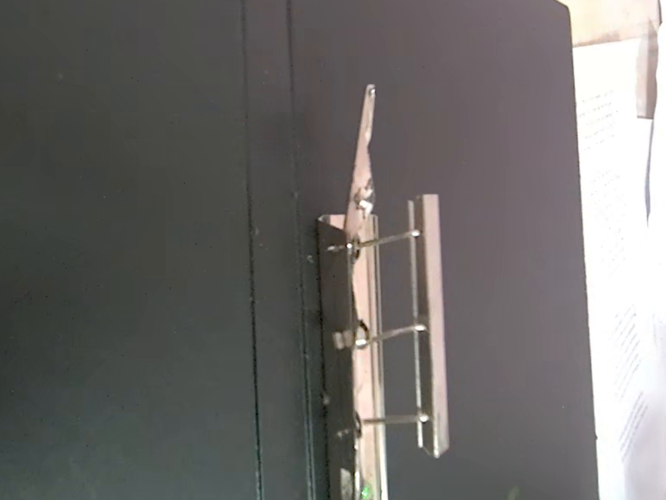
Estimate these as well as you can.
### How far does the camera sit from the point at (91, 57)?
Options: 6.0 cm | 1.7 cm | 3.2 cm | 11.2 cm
11.2 cm

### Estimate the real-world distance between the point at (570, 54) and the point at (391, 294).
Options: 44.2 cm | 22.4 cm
22.4 cm

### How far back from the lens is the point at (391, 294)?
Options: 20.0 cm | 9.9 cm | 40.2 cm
20.0 cm

